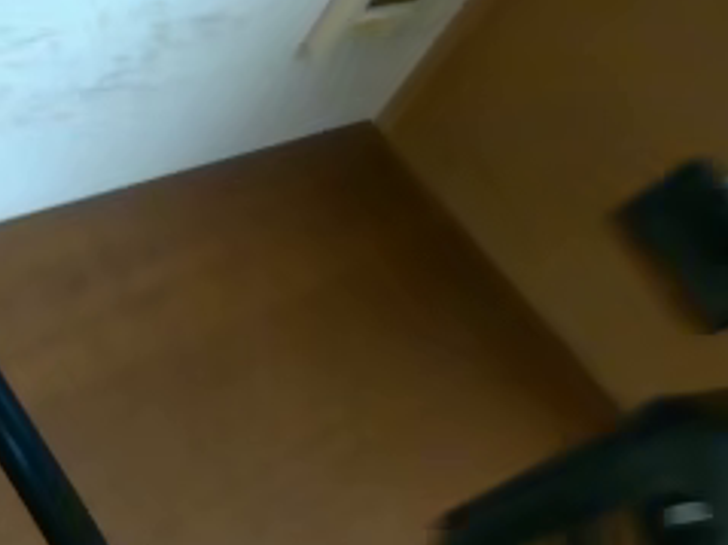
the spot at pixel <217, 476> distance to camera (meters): 0.71
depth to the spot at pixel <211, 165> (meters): 0.93
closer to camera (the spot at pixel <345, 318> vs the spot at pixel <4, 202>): spot at pixel <4, 202>
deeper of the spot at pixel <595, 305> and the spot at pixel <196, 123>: spot at pixel <595, 305>
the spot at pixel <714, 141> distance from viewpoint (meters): 0.92
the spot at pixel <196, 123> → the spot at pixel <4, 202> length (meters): 0.19
